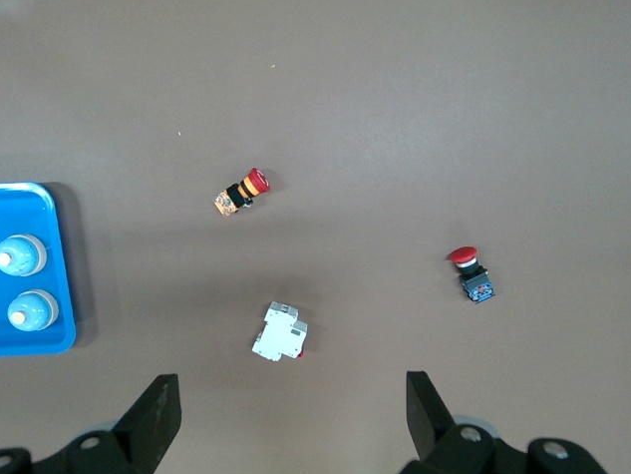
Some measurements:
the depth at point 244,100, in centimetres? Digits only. 55.3
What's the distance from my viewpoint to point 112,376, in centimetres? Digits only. 63.3
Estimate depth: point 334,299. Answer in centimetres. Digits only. 59.6
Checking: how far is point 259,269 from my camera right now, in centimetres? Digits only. 59.3
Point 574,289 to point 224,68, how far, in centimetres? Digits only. 61.3
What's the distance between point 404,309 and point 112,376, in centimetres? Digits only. 48.9
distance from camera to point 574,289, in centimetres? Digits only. 57.7
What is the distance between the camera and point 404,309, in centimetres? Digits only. 59.3
